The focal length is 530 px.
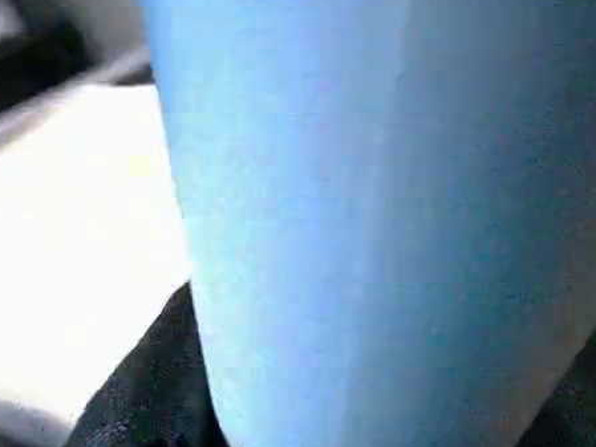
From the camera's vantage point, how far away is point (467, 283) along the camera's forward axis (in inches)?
1.75

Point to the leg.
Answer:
(404, 212)

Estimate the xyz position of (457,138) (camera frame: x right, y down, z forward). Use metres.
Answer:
(0.011, -0.006, 0.038)

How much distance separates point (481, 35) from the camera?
1.36 inches

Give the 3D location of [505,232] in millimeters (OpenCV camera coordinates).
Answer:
(17, 1, 42)

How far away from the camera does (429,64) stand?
0.118ft

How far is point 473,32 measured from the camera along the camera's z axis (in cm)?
3.5

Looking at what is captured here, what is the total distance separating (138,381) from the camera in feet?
0.229

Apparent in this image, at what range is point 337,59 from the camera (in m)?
0.037

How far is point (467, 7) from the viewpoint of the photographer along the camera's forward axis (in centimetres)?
3.4

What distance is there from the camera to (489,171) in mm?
39
